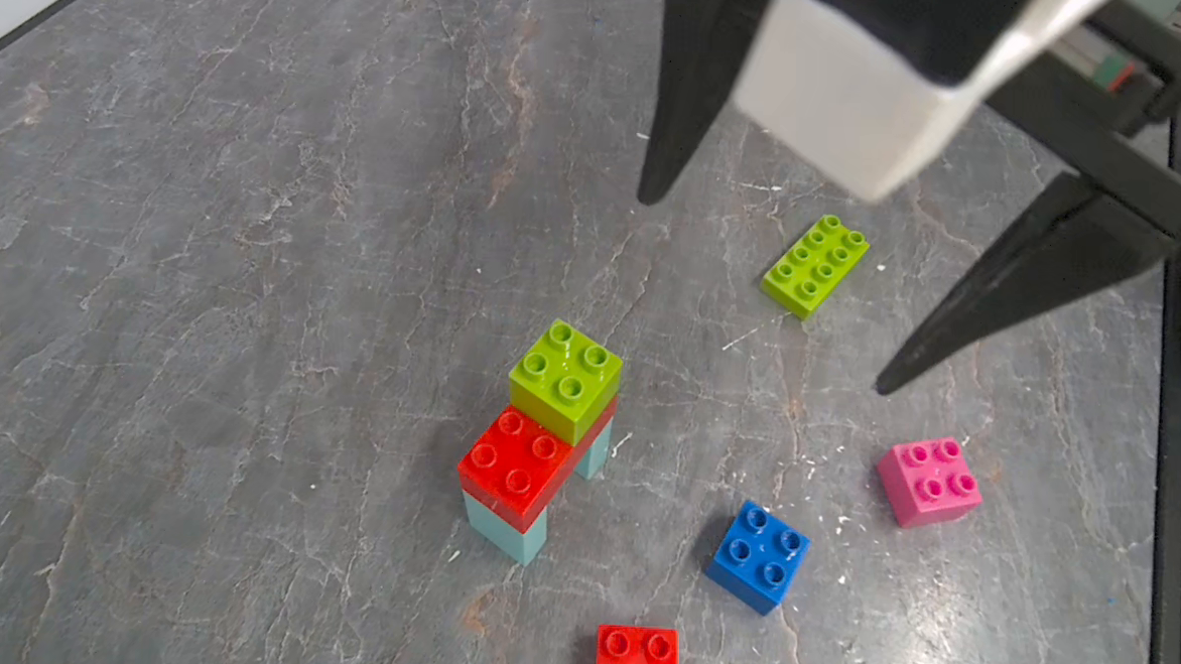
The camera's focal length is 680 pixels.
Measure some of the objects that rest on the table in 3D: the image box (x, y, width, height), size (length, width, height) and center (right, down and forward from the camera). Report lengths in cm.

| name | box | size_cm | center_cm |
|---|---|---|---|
| blue toy block | [705, 502, 105, 114] | [3.3, 3.2, 2.4] | [7.1, 9.4, 28.2] |

